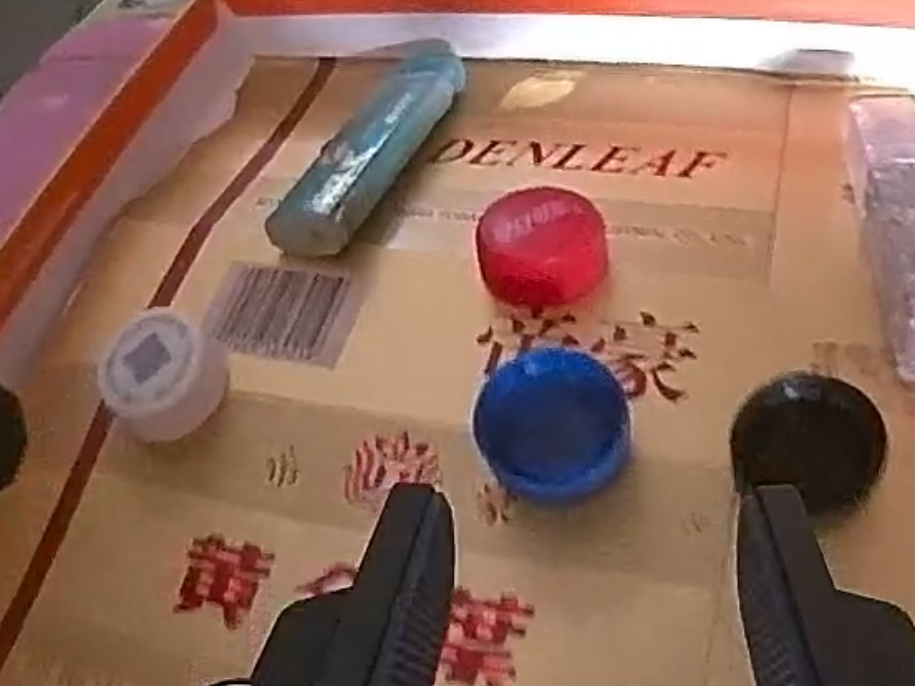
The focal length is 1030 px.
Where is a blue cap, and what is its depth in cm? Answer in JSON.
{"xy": [552, 418], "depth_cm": 19.7}
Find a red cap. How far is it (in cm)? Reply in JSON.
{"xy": [542, 254], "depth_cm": 22.8}
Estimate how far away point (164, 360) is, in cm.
21.6
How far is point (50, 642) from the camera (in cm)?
18.5
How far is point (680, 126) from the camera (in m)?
0.282
